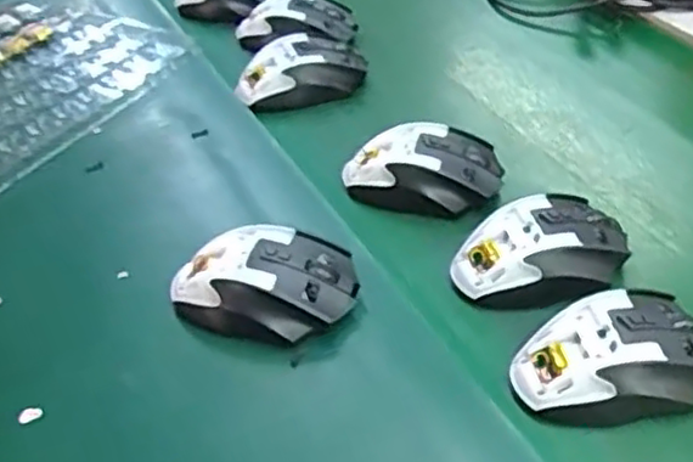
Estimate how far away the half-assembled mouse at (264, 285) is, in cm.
49.8
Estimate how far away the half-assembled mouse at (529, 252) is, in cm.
51.8
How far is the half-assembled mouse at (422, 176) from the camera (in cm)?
59.6
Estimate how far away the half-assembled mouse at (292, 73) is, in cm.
71.1
